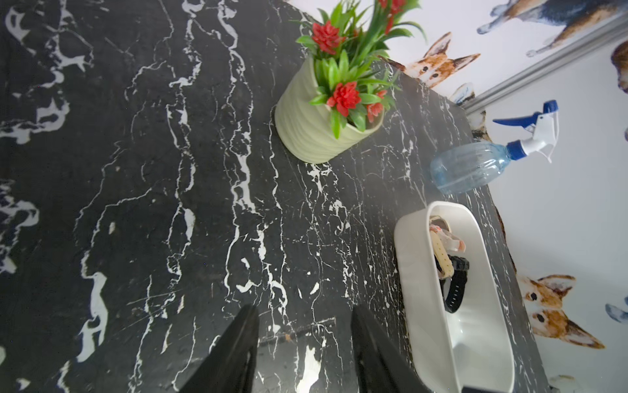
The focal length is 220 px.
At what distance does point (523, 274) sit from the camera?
1.891 feet

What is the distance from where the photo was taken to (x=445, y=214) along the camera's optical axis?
36.2cm

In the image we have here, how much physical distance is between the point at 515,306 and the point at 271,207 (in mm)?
633

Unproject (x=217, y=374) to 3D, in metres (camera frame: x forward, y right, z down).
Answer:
(0.059, -0.024, 0.046)

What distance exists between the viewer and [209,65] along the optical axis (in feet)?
0.83

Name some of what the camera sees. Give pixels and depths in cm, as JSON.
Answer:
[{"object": "black watch", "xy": [457, 282], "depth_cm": 36.2}, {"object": "pale-strapped watch", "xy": [441, 248], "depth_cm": 30.2}]

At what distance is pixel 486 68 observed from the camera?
1.888 feet

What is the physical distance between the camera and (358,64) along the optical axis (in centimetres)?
19.5

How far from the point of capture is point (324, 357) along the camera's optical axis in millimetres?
234

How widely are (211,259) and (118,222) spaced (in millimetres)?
76

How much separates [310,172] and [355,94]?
11.8 cm

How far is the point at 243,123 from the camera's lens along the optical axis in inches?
10.08

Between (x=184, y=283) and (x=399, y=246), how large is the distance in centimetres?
27.8

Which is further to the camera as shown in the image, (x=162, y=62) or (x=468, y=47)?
(x=468, y=47)

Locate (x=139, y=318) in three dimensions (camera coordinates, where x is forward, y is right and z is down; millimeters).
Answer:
(165, -127, 89)

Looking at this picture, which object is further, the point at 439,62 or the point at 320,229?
the point at 439,62

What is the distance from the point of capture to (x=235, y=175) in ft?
0.77
